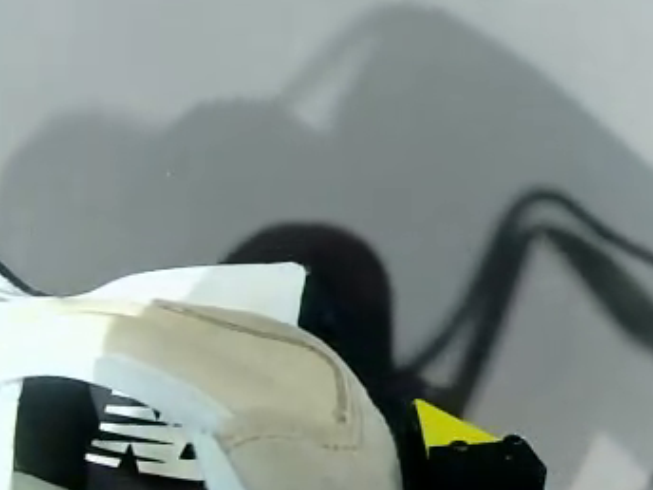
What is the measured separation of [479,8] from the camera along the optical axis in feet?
0.556

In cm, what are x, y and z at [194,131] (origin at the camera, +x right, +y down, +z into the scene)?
(-5.4, -4.6, 15.3)

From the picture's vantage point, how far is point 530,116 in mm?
168

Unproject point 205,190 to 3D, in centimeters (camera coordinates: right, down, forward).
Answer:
(-4.8, -2.1, 15.3)

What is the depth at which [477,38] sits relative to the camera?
0.168 meters

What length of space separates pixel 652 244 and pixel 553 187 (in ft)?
0.266

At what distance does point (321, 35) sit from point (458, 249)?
0.364 ft

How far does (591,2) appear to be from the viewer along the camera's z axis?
179 millimetres

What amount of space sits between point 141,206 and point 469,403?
0.161m

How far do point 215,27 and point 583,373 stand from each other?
0.792 feet

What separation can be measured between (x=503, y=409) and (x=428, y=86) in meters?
0.150

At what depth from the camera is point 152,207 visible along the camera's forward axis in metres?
0.150

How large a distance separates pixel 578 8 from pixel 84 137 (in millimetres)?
273

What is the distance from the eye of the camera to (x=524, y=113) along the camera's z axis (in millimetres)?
168

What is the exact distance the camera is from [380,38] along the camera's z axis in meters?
0.163

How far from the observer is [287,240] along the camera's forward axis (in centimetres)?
15.5

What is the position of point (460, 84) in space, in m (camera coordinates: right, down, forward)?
(0.059, -0.074, 0.166)

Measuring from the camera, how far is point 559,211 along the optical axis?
0.167 meters
